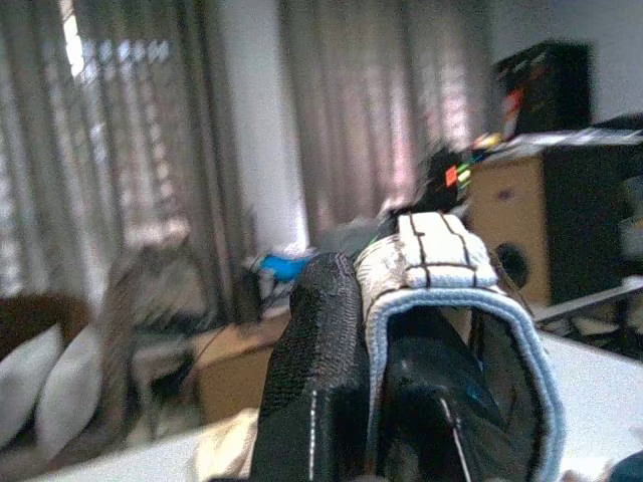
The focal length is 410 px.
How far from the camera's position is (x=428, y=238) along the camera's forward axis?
7.4 cm

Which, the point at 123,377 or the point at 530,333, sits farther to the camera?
the point at 123,377

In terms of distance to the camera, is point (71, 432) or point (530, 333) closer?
point (530, 333)

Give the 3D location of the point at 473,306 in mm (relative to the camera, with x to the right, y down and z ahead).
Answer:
(26, 10, 69)

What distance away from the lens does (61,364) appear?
3.499 ft

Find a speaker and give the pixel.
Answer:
(508, 235)

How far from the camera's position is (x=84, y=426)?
1027mm

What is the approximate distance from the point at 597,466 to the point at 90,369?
1074 mm

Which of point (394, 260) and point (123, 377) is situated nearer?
point (394, 260)

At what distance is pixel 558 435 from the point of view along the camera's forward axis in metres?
0.069

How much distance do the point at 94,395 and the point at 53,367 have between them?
0.559 ft

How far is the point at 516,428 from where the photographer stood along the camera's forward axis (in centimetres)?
7.1

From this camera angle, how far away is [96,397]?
41.07 inches

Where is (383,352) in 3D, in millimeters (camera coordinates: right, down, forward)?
(10, 17, 65)

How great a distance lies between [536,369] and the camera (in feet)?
0.221

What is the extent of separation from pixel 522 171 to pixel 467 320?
932 millimetres

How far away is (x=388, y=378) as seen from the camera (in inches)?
2.44

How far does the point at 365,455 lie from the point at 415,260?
0.032 meters
